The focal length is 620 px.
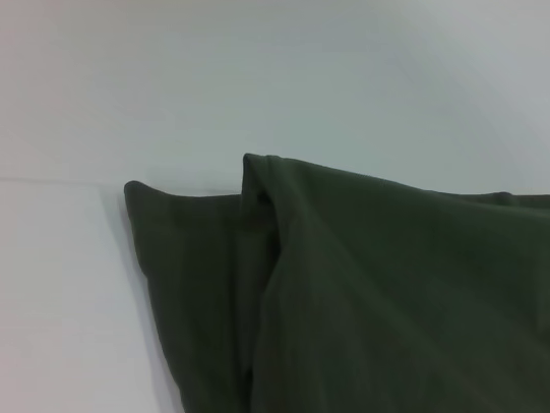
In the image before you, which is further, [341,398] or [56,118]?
[56,118]

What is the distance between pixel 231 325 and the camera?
281mm

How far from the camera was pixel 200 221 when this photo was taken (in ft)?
1.075

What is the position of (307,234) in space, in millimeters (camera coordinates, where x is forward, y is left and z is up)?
(293, -15, -13)

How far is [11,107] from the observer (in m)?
0.366

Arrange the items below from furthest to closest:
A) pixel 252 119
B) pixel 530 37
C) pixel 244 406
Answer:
pixel 530 37 → pixel 252 119 → pixel 244 406

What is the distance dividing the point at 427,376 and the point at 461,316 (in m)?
0.052

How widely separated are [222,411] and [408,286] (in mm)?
134

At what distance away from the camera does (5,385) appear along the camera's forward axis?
23.3cm

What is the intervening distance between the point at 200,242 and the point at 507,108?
370mm

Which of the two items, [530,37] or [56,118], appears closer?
[56,118]

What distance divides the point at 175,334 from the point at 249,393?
0.136 feet

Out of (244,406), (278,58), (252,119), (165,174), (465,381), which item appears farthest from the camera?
(278,58)

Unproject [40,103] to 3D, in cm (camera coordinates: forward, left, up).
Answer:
(37.8, 14.4, 6.3)

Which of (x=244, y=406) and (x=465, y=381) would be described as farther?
(x=465, y=381)

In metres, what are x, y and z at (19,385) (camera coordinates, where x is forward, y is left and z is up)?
(0.235, 0.098, -0.069)

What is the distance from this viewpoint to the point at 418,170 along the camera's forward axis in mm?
444

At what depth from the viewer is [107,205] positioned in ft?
1.068

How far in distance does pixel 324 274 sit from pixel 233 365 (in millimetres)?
62

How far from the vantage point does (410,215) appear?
0.361m

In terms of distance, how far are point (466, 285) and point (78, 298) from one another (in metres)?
0.212

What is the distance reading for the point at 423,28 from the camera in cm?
67.0

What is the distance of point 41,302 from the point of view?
0.267 m
